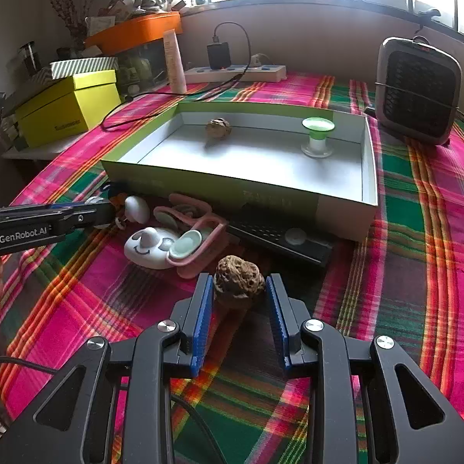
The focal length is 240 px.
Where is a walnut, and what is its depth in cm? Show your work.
Location: (237, 281)
Edges: (227, 307), (247, 261)
Apparent size = √((247 − 227)² + (307 − 261)²) = 50 px
Real size ≈ 2.7 cm
Distance from the camera = focal length × real size ÷ apparent size = 240 × 2.7 ÷ 50 = 13.0 cm
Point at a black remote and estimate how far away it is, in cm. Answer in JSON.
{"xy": [263, 227], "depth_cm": 14.5}
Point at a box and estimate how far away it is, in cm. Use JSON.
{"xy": [74, 105], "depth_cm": 35.5}
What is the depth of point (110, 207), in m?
0.181
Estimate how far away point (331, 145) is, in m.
0.233
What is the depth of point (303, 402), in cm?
9.0
